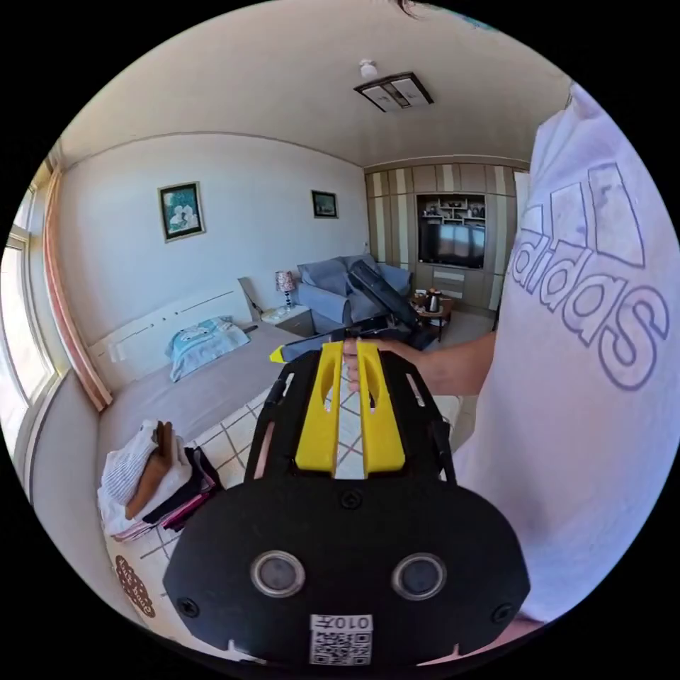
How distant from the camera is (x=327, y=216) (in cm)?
295.4

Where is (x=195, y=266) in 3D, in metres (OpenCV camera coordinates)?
(-1.596, -0.855, 1.701)

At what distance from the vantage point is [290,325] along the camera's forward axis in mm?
2380

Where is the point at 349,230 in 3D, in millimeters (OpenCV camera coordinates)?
(129, -2198, 3438)

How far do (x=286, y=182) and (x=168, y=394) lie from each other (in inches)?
115.92

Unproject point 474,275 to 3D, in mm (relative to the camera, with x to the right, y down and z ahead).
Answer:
(2441, -1292, 3079)

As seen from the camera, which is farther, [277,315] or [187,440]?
[277,315]

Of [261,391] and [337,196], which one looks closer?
[261,391]

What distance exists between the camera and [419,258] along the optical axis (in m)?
3.631

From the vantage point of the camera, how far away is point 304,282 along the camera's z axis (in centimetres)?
266.9

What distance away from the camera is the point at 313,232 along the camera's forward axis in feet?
9.256

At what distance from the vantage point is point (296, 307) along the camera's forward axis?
8.643ft

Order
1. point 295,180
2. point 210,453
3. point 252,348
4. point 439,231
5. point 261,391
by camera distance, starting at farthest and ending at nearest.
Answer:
point 439,231 > point 295,180 > point 252,348 > point 261,391 > point 210,453

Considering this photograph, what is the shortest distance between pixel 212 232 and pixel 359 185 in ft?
10.431

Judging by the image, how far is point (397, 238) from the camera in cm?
365.5

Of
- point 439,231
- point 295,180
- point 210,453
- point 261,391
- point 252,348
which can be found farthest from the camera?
point 439,231

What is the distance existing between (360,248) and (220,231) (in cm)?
276.5

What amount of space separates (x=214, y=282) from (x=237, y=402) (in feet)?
5.219

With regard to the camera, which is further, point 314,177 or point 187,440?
point 314,177

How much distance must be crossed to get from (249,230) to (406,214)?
9.710 ft

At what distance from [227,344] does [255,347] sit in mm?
303

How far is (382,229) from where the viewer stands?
12.231ft

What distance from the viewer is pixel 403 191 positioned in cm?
312.0
